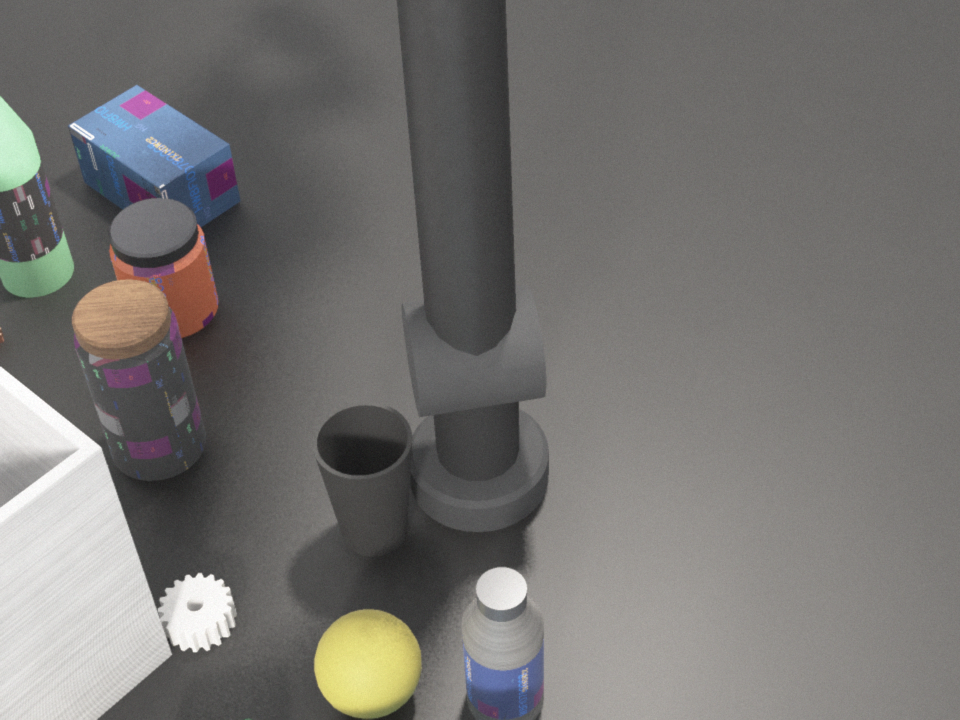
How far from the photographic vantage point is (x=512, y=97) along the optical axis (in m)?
1.406

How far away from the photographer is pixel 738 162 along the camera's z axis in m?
1.333

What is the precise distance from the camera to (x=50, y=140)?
54.50 inches

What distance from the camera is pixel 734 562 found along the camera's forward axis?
1.045 meters

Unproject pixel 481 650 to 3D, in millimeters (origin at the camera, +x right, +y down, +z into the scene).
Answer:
(1, 174, 901)

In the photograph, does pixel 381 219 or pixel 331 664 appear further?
pixel 381 219

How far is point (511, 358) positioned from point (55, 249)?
0.460 m

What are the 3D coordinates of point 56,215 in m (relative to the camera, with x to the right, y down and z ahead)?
(-0.344, -0.117, 1.221)

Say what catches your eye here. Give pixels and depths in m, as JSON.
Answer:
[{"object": "bottle", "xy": [503, 649], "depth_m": 0.897}, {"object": "jar", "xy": [166, 258], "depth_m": 1.142}]

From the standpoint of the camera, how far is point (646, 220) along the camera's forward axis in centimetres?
128.6

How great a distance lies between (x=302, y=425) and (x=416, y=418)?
0.285 ft

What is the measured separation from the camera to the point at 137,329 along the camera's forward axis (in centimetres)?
101.0

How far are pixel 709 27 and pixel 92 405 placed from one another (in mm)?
708

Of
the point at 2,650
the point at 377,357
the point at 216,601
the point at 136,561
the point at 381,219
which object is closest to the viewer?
the point at 2,650

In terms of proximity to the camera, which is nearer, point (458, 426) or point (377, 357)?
point (458, 426)

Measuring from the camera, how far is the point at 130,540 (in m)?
0.911

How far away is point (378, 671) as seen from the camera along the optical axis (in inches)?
36.51

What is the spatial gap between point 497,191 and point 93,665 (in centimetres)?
39.1
